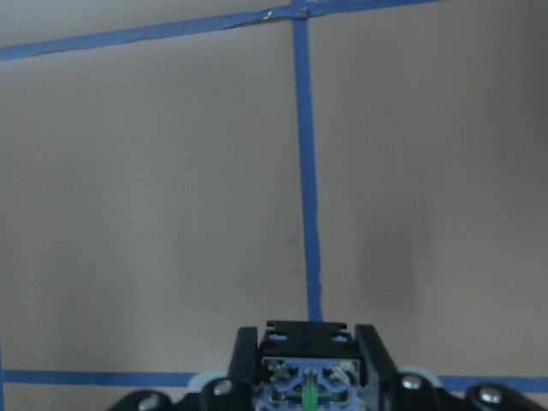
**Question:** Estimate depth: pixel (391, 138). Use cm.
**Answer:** 24.2

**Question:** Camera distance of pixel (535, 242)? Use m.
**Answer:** 0.230

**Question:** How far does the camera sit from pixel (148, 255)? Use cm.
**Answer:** 26.8

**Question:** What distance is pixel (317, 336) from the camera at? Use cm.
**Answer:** 14.8

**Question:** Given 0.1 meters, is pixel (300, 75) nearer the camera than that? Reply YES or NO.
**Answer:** NO

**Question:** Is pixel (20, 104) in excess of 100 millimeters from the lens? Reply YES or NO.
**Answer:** YES

